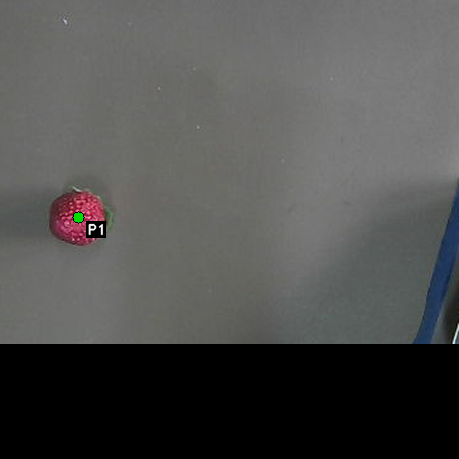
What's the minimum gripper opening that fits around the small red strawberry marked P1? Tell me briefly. It's about 3.4 centimeters across.
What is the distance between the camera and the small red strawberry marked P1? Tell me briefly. About 33.0 centimeters.
